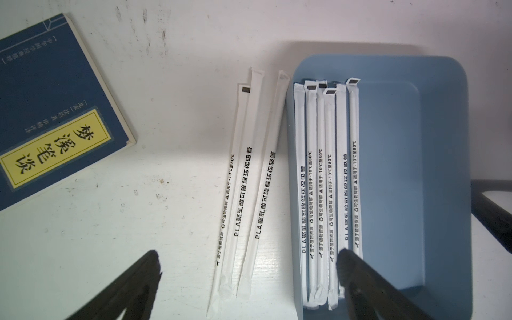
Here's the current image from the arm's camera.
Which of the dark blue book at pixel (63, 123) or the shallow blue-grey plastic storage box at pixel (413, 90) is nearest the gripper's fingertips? dark blue book
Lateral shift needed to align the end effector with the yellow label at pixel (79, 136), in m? 0.164 left
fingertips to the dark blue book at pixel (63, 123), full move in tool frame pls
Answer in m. 0.177 left; 0.039 up; 0.100 forward
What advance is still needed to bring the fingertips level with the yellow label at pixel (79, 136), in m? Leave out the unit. 0.096
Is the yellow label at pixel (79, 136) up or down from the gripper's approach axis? up
